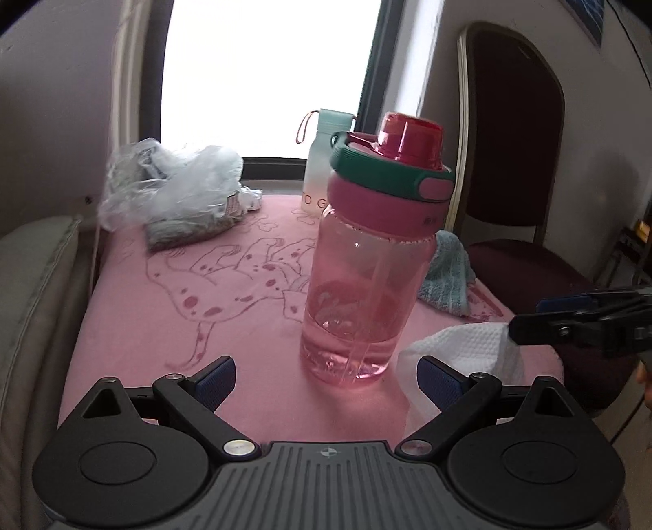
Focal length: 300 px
Find a dark red chair and give the pixel. -> (513, 142)
Estimate how far from the lens point (358, 434) is. Give it in centimetres. Leave out the unit. -> 18.4
I'd like to know the distance between point (131, 215) and the pink cloth-covered table at (142, 334). Give it in centimetres. Leave out the unit. -> 16.2
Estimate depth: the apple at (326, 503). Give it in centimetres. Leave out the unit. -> Not in view.
